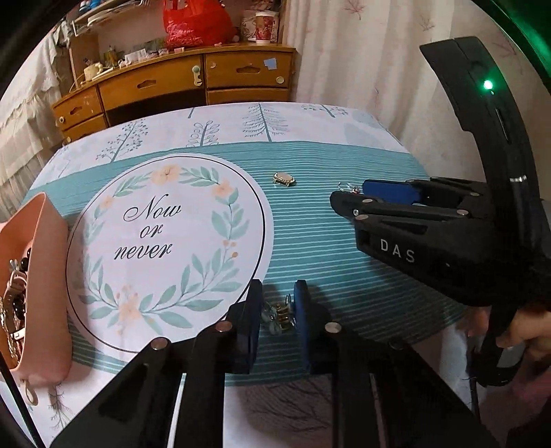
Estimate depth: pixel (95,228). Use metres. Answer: approximately 0.146 metres
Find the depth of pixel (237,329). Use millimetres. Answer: approximately 74 millimetres
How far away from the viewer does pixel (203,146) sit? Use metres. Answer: approximately 0.221 metres
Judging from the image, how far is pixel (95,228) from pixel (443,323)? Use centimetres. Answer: approximately 31.6 centimetres
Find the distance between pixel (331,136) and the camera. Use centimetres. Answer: approximately 25.2 centimetres
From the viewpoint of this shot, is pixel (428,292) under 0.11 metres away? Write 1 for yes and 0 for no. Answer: 0
